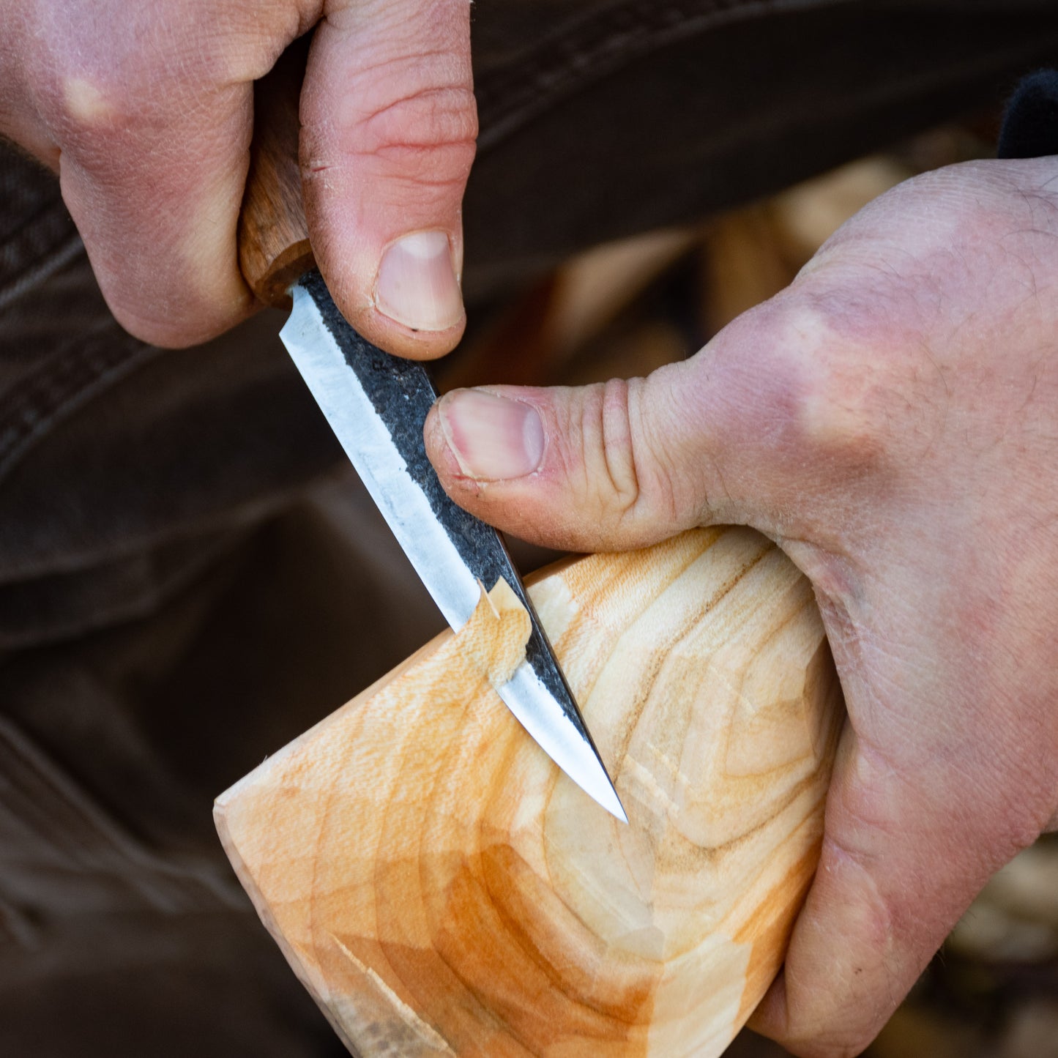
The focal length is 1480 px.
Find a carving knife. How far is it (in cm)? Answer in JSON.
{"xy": [392, 430], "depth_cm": 22.9}
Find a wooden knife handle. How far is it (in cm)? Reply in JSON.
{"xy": [276, 184], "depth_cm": 23.5}
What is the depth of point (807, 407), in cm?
21.2
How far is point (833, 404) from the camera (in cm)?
21.1
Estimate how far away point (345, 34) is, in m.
0.226
